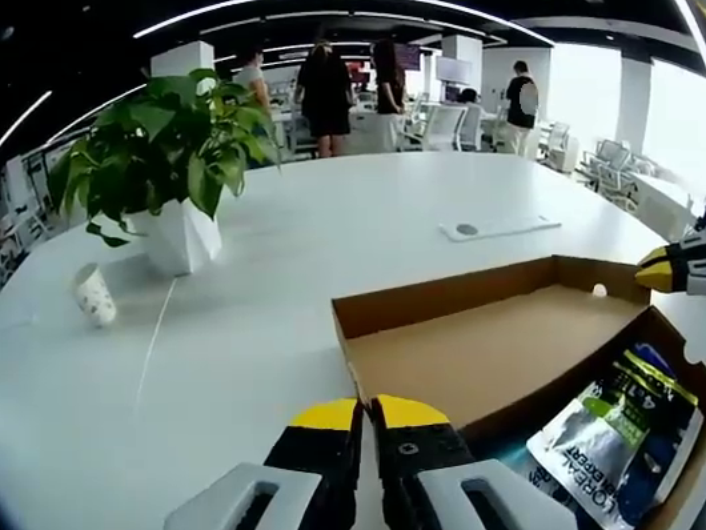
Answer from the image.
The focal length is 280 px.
Measured from the camera, the farther of the potted plant seen at x=160, y=169 and the box lid seen at x=480, y=342 is the potted plant.
The depth of the white table seen at x=200, y=342 is twenty-nine centimetres.
The spot at pixel x=268, y=243 sits forty-six centimetres from the camera.
The spot at pixel x=494, y=269 sits twenty-eight centimetres from the camera.
Out of the spot at pixel x=442, y=168 and the spot at pixel x=349, y=185, the one further from the camera is the spot at pixel x=442, y=168.
From the box lid seen at x=480, y=342 to the white table seen at x=200, y=342 it is thirty centimetres.
In this image, the depth of the spot at pixel x=556, y=252 is roughly forty centimetres.
